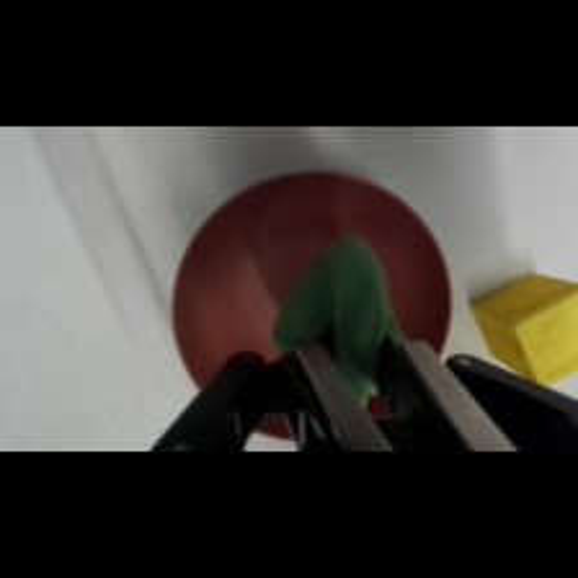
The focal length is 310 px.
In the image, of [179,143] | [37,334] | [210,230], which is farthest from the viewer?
[37,334]

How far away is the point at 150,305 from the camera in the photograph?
252 mm

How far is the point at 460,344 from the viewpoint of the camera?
0.873 ft

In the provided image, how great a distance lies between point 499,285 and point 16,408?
0.420m

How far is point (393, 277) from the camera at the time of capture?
23.5 centimetres

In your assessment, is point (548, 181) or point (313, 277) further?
point (548, 181)

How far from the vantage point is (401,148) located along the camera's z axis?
0.231m

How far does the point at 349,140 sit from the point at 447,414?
0.680ft

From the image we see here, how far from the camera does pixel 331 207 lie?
0.218 metres

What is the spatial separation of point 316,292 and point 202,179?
147mm

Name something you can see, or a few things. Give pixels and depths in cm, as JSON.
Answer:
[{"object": "green triangle", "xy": [339, 305], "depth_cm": 13.0}, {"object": "round pink bowl", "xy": [233, 251], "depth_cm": 22.5}]

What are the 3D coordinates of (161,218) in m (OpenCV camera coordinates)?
(-0.098, -0.057, 0.237)

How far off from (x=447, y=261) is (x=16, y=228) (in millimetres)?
334

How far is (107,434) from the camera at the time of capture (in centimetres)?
27.6

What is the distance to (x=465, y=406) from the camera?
0.080 m

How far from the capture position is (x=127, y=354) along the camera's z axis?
0.260 m

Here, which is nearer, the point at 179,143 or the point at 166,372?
the point at 179,143

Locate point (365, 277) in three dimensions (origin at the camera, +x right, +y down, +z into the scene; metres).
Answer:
(0.032, -0.007, 0.132)
